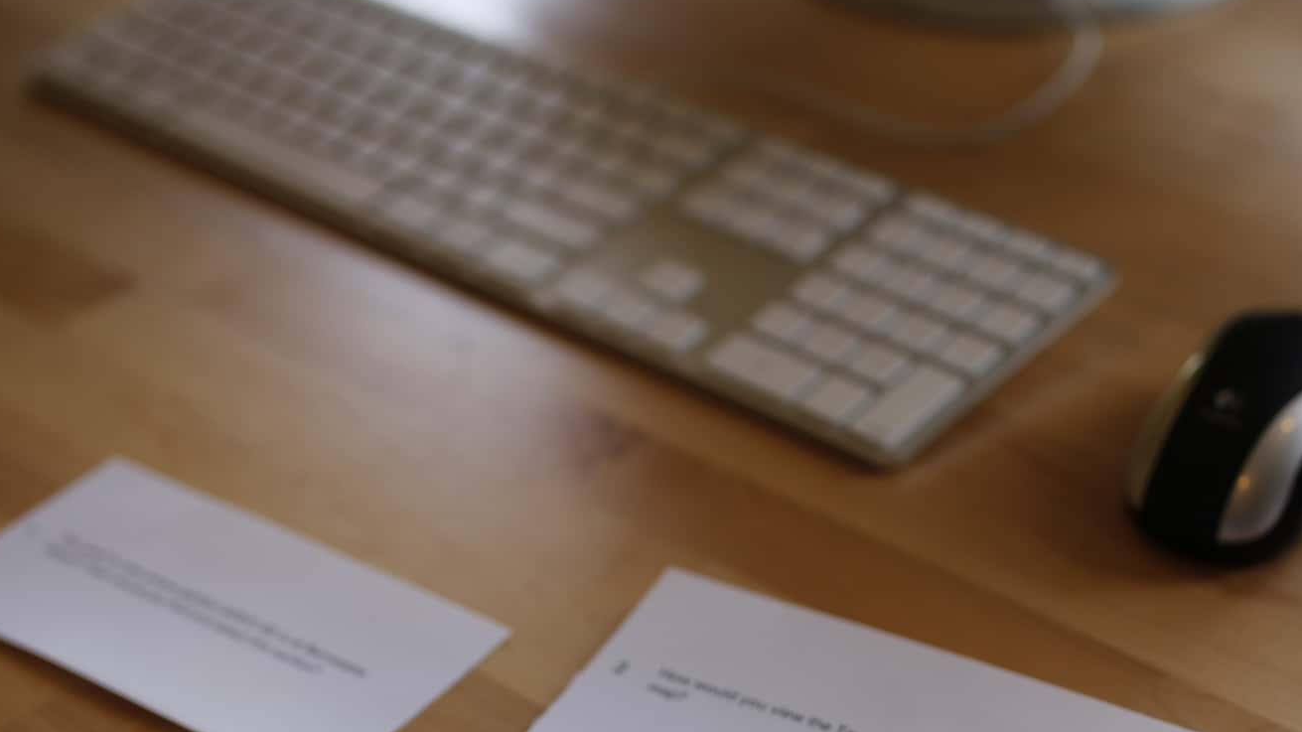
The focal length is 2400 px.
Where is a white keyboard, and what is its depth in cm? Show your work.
Location: (591, 203)
Edge pixels: (84, 31), (1031, 352)
Span in pixels = sqrt((1031 - 84)^2 + (352 - 31)^2) = 1000 px
Physical span: about 31.7 cm
Distance = focal length * physical span / span in pixels = 2400 * 31.7 / 1000 = 76.1 cm
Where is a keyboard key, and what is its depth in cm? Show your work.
Location: (273, 158)
Edge pixels: (167, 118), (372, 193)
Span in pixels = sqrt((372 - 167)^2 + (193 - 118)^2) = 218 px
Physical span: about 7.2 cm
Distance = focal length * physical span / span in pixels = 2400 * 7.2 / 218 = 79.3 cm
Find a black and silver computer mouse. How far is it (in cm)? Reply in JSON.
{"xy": [1269, 429], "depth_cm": 63.4}
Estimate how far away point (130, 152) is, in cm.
82.5
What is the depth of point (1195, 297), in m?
0.74
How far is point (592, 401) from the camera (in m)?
0.71
